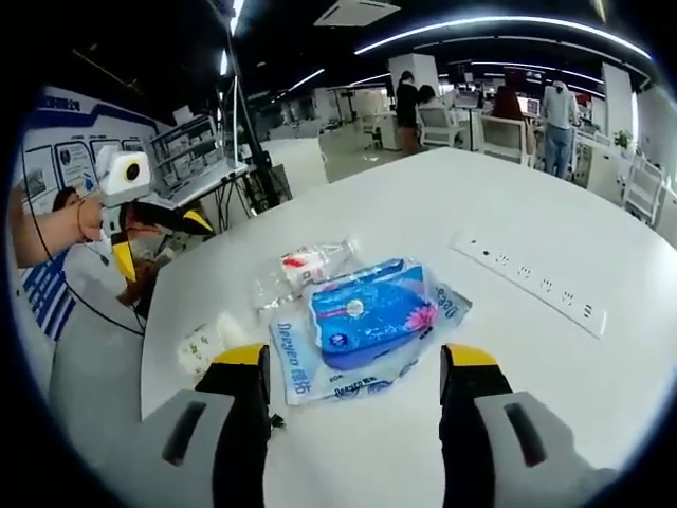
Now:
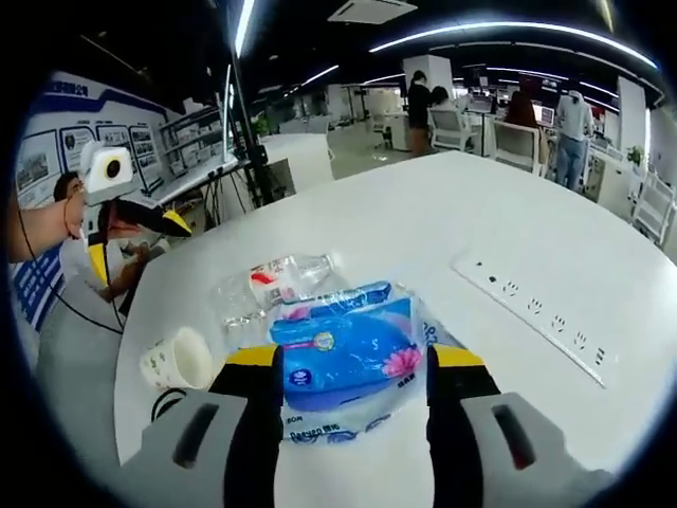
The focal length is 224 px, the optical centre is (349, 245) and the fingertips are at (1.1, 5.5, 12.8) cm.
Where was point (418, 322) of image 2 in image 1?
[429, 285]
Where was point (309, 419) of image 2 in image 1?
[349, 375]
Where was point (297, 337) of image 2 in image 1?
[333, 305]
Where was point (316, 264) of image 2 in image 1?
[337, 249]
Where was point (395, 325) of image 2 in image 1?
[411, 290]
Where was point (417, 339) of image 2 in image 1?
[430, 298]
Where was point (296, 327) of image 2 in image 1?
[332, 296]
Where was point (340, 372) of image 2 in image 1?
[370, 331]
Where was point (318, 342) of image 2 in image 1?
[350, 309]
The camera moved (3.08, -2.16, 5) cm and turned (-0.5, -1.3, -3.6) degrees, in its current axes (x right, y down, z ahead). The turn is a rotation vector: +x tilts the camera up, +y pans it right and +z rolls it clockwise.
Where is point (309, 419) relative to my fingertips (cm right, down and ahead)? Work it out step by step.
Same point in image 1: (349, 375)
Lens distortion: too large to triangulate
Depth by eye ≈ 14.8 cm
Right of the camera ≈ -3.5 cm
Down from the camera ≈ 15.0 cm
Offset = (right, down, depth) - fingertips = (-3.5, 15.0, 14.8) - (1.1, 5.5, 12.8) = (-4.6, 9.5, 2.0) cm
Would the fingertips close on that exact spot? no
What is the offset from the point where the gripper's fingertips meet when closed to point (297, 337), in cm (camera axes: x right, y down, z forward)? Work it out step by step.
Same point in image 1: (333, 305)
Lens distortion: too large to triangulate
Depth by eye ≈ 18.8 cm
Right of the camera ≈ -4.7 cm
Down from the camera ≈ 8.3 cm
Offset = (right, down, depth) - fingertips = (-4.7, 8.3, 18.8) - (1.1, 5.5, 12.8) = (-5.8, 2.8, 6.0) cm
Would the fingertips close on that exact spot? no
